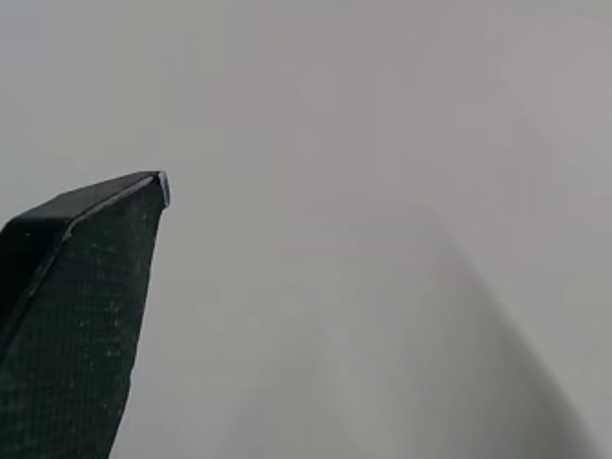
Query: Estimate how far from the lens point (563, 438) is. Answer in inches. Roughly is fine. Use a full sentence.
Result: The depth of point (563, 438) is 5 inches.
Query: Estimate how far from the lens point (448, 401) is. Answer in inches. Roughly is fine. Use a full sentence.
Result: The depth of point (448, 401) is 5 inches.
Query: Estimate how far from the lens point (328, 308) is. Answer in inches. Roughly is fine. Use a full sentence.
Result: The depth of point (328, 308) is 5 inches.
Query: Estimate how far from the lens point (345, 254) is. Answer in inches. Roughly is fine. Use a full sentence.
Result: The depth of point (345, 254) is 6 inches.
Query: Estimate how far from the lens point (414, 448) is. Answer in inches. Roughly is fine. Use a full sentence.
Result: The depth of point (414, 448) is 4 inches.
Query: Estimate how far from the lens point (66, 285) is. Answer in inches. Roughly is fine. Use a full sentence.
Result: The depth of point (66, 285) is 3 inches.
